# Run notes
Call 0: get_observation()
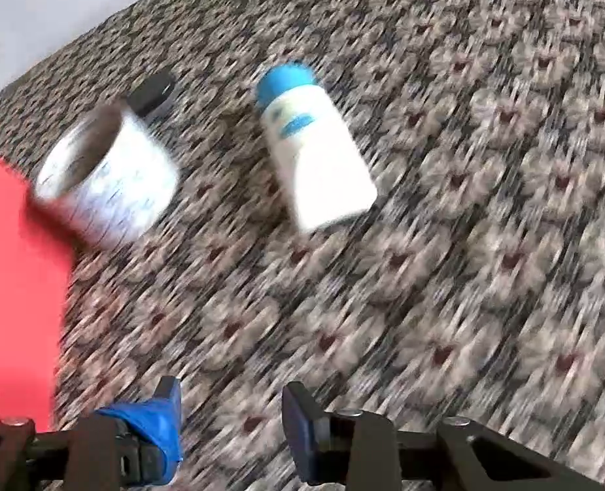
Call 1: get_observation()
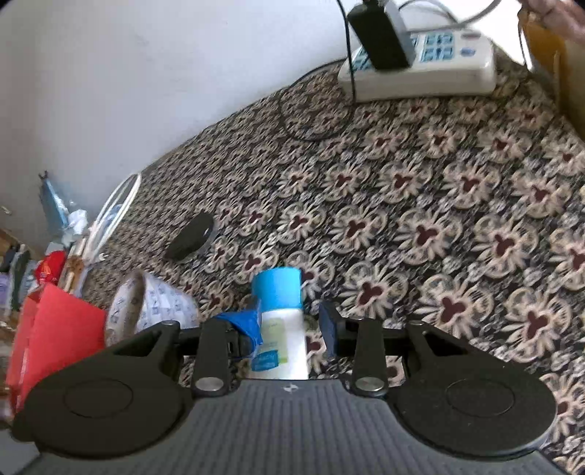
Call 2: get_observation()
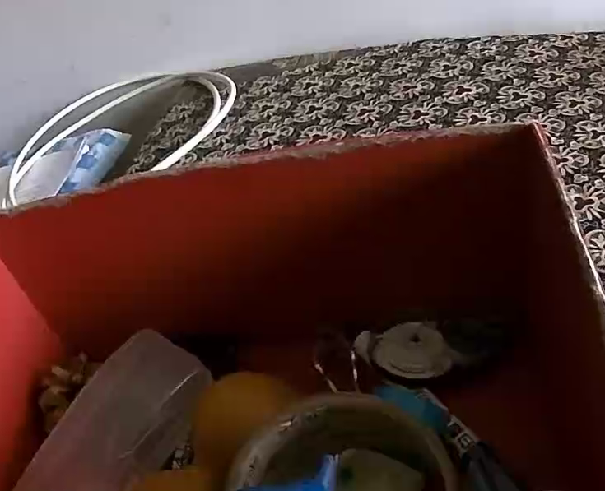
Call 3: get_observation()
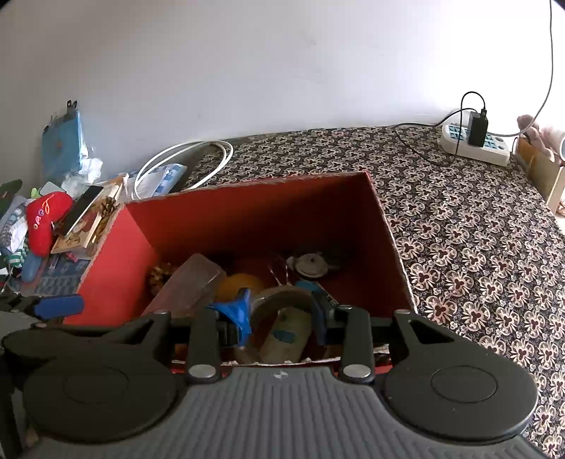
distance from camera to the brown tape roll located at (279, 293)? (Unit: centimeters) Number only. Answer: 21.5
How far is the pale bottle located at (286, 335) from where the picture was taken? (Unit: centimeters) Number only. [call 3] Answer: 24.5
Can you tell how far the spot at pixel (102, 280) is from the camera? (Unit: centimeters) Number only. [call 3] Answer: 23.0
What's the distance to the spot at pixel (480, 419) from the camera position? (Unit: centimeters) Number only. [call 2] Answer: 27.8
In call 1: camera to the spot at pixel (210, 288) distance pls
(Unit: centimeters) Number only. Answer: 23.2
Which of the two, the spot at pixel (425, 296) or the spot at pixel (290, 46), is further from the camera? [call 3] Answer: spot at pixel (290, 46)
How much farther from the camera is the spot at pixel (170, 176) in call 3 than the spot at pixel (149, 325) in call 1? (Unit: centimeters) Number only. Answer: 40.6
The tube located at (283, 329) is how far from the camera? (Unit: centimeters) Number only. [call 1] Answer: 15.1
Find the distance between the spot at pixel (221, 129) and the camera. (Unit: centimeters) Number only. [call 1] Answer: 41.8
